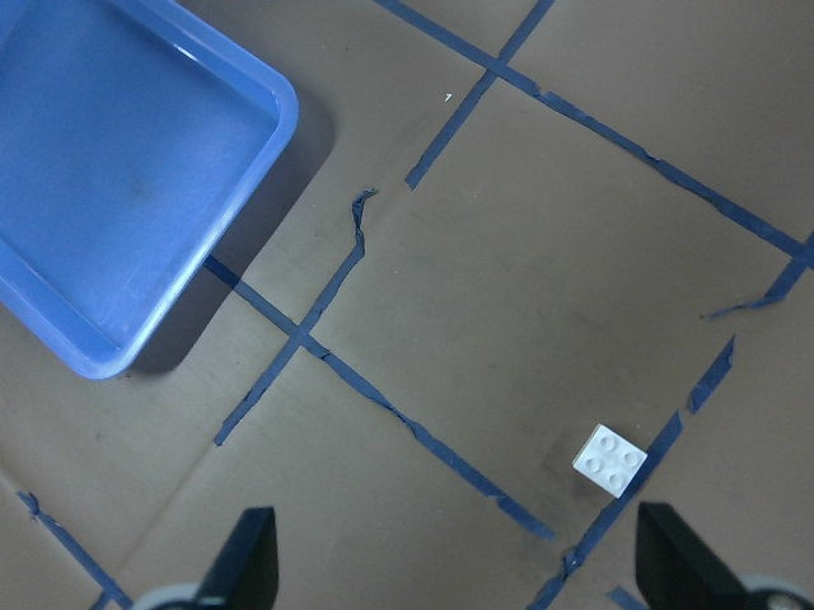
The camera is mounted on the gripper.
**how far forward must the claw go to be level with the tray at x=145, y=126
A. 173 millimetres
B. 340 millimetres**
B. 340 millimetres

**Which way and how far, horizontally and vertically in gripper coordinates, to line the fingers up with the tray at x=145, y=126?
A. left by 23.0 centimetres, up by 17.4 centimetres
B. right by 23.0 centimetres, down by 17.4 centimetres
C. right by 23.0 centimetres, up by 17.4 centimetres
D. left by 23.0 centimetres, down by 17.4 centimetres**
A. left by 23.0 centimetres, up by 17.4 centimetres

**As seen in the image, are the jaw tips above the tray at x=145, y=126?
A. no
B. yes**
A. no

